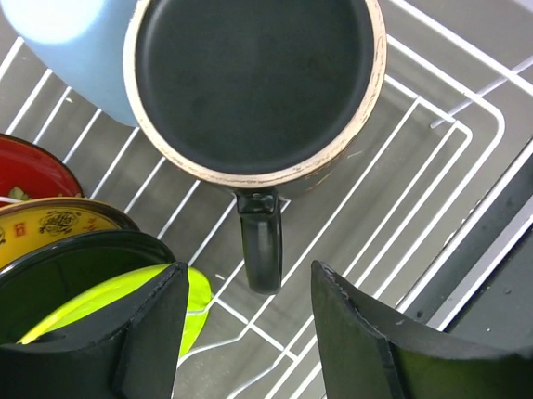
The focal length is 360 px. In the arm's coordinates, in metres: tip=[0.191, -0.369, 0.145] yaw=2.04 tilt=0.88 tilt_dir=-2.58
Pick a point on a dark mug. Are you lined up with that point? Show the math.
Dark mug: at (254, 88)
Going straight down, the gripper lands at: (252, 264)
Offset right in the image ≈ 0.004 m
Offset up in the image ≈ 0.072 m
Image right, in the arm's axes = (cos(yaw), sin(yaw)) = (cos(2.04), sin(2.04)) = (-0.452, 0.892)
Image up, in the arm's axes = (-sin(yaw), cos(yaw)) = (-0.892, -0.452)
Move = offset right × image right + offset up × image up = 0.004 × (-0.452, 0.892) + 0.072 × (-0.892, -0.452) = (-0.066, -0.029) m
New position = tip + move = (0.191, -0.369) + (-0.066, -0.029) = (0.125, -0.398) m
Length of the move = √((-0.066)² + (-0.029)²) = 0.072 m
Lined up (within 0.02 m)? 0.072 ≥ 0.02, so no
